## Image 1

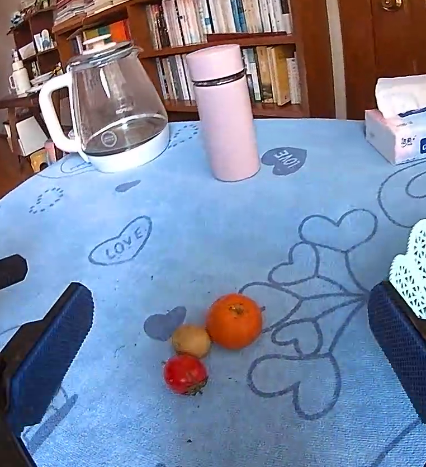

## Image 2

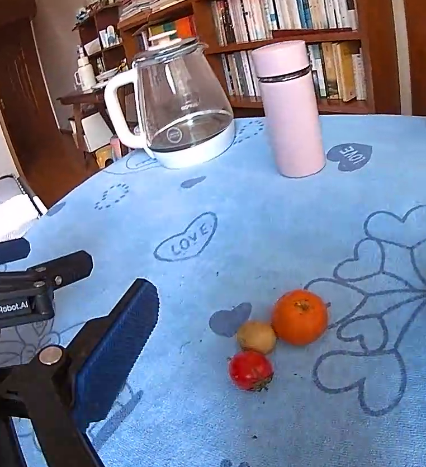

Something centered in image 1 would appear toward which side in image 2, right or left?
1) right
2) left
1) right
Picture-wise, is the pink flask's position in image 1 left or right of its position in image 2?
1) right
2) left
2) left
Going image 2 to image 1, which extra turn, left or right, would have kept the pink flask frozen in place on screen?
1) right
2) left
2) left
